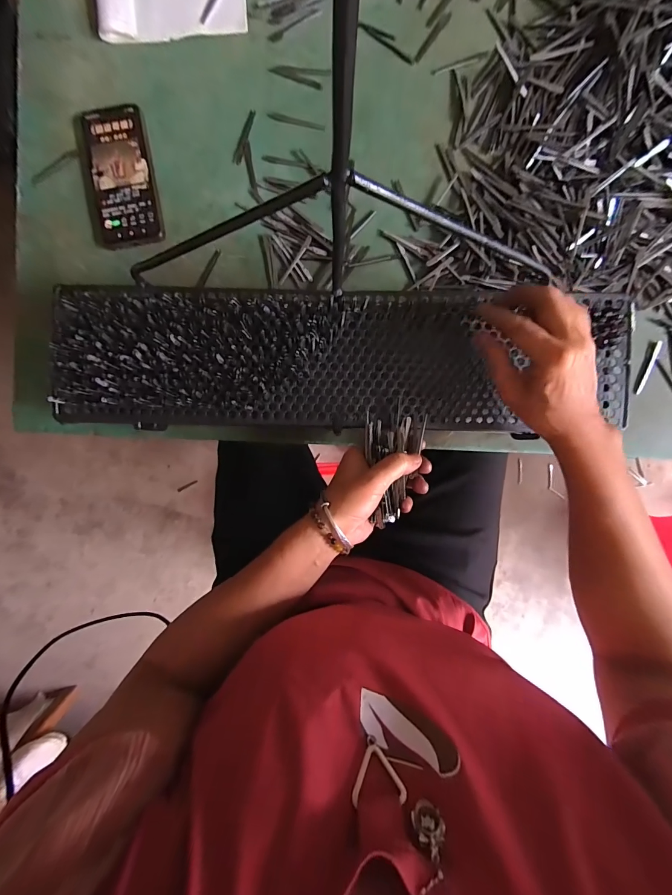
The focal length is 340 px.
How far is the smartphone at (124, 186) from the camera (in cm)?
41.5
